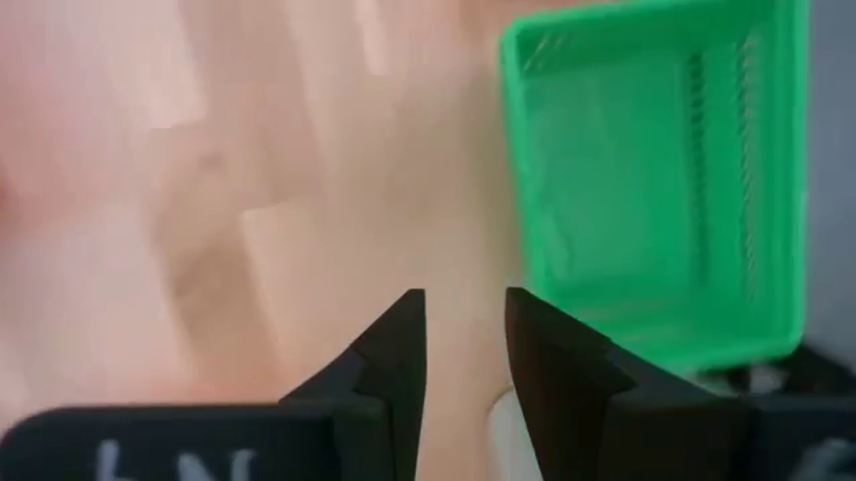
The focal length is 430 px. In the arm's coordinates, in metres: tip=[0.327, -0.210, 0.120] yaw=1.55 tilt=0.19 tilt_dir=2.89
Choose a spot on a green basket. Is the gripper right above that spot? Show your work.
Green basket: pixel (656, 86)
Spot straight below the gripper: (436, 236)
Offset right in the image ≈ 0.107 m
Offset up in the image ≈ 0.075 m
Image right, in the arm's axes = (cos(yaw), sin(yaw)) = (cos(1.55), sin(1.55)) = (0.021, 1.000)
Image up, in the arm's axes = (-sin(yaw), cos(yaw)) = (-1.000, 0.021)
Move = offset right × image right + offset up × image up = 0.107 × (0.021, 1.000) + 0.075 × (-1.000, 0.021) = (-0.073, 0.109) m
Target = tip + move = (0.327, -0.210) + (-0.073, 0.109) = (0.254, -0.101) m
Distance to move = √((-0.073)² + 0.109²) = 0.131 m
Lined up (within 0.02 m)? 0.131 ≥ 0.02, so no
